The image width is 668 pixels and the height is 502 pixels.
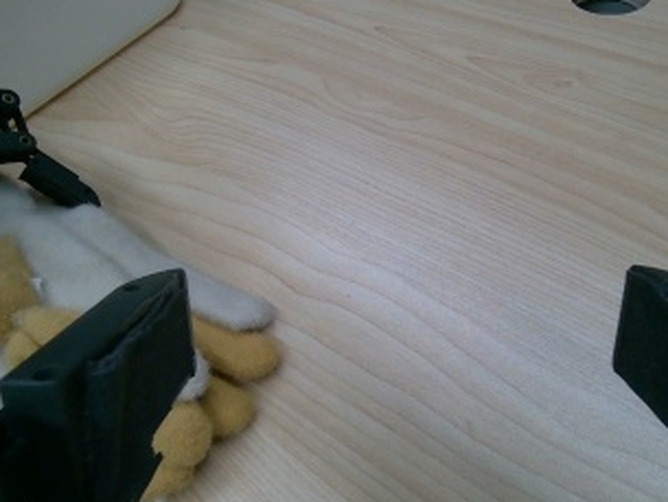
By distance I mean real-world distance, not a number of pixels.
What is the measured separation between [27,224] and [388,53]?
0.232 m

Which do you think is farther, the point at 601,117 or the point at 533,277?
the point at 601,117

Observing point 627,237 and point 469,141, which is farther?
point 469,141

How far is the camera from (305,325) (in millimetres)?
216

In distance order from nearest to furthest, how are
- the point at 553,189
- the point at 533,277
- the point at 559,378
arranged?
1. the point at 559,378
2. the point at 533,277
3. the point at 553,189

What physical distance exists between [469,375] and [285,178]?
14.6 centimetres

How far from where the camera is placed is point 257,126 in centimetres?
29.9

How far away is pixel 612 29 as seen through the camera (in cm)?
28.7

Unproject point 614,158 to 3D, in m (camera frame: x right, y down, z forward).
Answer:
(0.144, -0.047, 0.235)

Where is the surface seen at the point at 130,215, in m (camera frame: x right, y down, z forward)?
(-0.115, -0.020, 0.276)

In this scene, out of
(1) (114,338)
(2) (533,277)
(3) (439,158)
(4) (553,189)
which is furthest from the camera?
(3) (439,158)

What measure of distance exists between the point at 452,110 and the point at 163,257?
0.178 meters

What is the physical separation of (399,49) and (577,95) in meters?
0.118

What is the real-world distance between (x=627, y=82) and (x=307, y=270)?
212 millimetres

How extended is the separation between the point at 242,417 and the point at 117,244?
104 millimetres

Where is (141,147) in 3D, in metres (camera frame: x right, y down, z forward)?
(-0.121, -0.065, 0.309)

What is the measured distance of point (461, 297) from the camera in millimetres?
209

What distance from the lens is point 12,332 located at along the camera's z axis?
20.3 cm

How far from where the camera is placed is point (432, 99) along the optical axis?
0.284 meters

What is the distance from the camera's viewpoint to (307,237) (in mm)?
243

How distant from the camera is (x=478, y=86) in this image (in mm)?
282

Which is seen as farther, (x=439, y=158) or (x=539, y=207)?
(x=439, y=158)

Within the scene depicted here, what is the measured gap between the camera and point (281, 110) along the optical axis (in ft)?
0.995
